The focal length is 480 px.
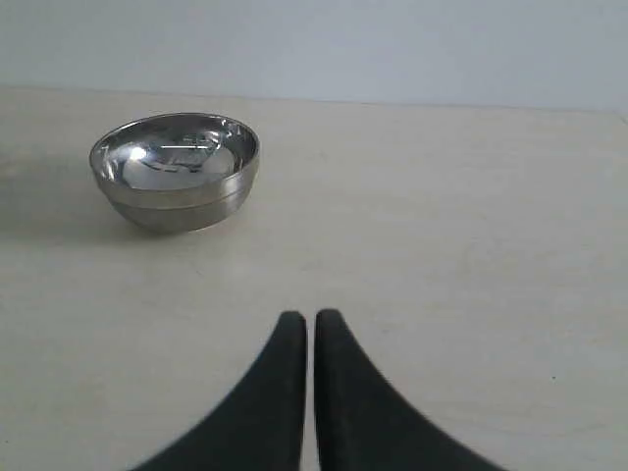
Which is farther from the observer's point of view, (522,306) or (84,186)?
(84,186)

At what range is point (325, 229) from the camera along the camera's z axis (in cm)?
42.2

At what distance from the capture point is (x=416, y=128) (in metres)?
0.601

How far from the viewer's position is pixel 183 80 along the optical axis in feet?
2.180

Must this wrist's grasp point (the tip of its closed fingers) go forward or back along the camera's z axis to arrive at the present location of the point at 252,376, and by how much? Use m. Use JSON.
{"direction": "back", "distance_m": 0.035}

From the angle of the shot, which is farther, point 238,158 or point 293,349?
point 238,158

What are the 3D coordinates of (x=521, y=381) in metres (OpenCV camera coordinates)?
(0.129, 0.102, 0.301)

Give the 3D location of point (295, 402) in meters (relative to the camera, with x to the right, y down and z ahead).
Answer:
(-0.003, 0.030, 0.077)

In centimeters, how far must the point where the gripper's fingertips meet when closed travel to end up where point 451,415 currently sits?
19.8

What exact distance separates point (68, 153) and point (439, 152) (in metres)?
0.401

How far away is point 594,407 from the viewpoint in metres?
0.288

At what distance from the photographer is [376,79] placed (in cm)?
64.7

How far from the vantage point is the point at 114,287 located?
35.4 centimetres

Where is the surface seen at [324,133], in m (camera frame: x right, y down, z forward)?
(0.014, -0.098, 0.577)

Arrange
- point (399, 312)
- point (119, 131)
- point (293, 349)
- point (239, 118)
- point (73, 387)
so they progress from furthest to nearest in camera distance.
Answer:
point (239, 118) → point (119, 131) → point (399, 312) → point (73, 387) → point (293, 349)

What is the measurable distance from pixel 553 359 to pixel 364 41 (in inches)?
17.55

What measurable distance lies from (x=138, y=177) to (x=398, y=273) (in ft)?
0.816

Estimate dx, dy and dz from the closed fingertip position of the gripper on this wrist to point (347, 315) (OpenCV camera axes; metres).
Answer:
(0.025, 0.038, 0.220)

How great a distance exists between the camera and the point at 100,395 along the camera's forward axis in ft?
0.930

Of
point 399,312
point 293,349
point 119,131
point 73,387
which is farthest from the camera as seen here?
point 119,131

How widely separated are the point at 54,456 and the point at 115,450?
0.100 ft

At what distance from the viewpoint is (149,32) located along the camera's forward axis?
24.72 inches

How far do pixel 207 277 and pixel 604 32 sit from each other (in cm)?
56.5

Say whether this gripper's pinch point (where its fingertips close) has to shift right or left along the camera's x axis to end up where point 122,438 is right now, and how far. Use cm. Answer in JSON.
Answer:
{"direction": "left", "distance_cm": 10.2}

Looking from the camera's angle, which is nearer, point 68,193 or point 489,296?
point 489,296

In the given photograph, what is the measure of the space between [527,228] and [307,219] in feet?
0.642

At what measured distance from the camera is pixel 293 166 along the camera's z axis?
51.1cm
